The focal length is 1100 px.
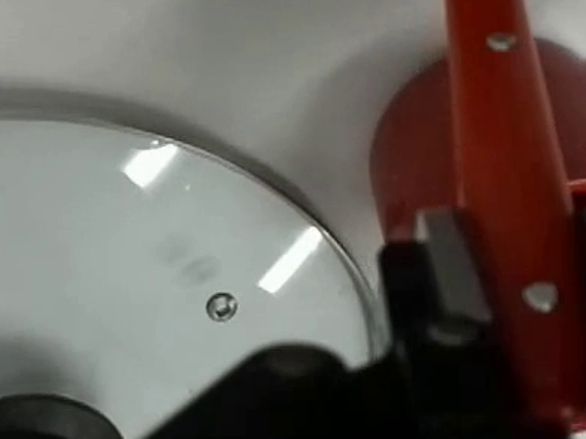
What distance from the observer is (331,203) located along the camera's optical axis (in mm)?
354

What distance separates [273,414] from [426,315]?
34 mm

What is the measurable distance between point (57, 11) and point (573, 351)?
0.202 m

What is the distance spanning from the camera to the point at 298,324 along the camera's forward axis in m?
0.380

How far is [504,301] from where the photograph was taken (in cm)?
15.3

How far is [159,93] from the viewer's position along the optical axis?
1.064 ft

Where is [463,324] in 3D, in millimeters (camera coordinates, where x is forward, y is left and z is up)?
(131, -20, -12)

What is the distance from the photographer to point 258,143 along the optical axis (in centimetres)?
33.8

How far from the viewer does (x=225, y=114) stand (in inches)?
13.01

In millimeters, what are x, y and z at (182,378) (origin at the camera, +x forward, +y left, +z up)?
(391, 39, -56)

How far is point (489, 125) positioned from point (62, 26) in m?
0.172

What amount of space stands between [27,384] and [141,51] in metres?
0.136

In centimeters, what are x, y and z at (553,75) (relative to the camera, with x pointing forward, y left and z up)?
(30.3, -7.3, 4.0)

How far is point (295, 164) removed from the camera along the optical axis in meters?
0.344

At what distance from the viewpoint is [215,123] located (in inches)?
13.08

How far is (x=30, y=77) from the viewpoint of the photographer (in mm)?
317

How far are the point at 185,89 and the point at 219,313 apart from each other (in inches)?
3.43
